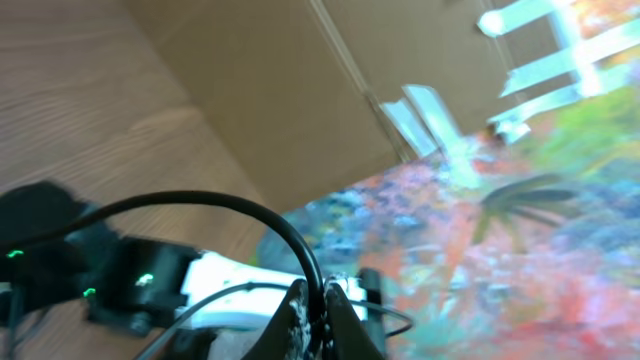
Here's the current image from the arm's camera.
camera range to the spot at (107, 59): 73.5 centimetres.
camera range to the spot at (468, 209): 92.1 centimetres.
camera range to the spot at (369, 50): 77.5 centimetres.
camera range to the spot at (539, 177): 83.3 centimetres.
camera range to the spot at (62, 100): 61.2 centimetres.
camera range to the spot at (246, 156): 98.4 centimetres.
